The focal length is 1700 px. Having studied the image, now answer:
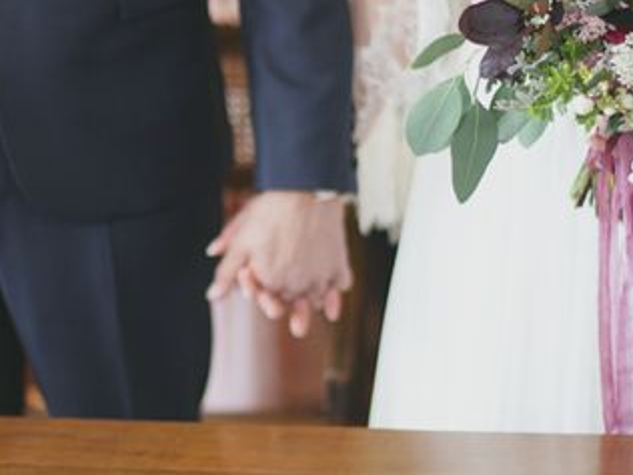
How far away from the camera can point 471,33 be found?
1894 mm

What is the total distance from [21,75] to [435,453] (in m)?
0.74

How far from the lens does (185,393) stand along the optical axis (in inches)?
78.9

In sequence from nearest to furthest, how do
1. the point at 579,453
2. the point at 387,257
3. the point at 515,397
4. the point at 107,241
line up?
the point at 579,453 < the point at 107,241 < the point at 515,397 < the point at 387,257

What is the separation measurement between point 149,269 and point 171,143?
0.49ft

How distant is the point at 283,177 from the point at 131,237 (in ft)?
0.72

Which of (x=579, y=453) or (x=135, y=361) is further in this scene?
(x=135, y=361)

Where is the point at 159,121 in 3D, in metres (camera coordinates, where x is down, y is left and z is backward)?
(-0.13, 0.18, -1.94)

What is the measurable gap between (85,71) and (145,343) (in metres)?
0.32

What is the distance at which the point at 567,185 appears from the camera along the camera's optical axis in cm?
238

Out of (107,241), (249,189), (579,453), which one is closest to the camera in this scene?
(579,453)

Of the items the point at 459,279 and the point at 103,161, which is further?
the point at 459,279

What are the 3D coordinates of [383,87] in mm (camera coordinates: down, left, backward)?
(-216, -97, -2451)

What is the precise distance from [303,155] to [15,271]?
36 centimetres

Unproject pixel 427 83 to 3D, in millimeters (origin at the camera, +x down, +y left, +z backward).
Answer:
(-219, -157, -2413)

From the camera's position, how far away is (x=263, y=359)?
434cm

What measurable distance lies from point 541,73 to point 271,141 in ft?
1.07

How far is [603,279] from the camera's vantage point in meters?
2.15

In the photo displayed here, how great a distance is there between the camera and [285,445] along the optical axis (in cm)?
141

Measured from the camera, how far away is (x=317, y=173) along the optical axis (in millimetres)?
1815

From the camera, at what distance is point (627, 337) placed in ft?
6.97

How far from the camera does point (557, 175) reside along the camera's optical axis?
7.86 feet
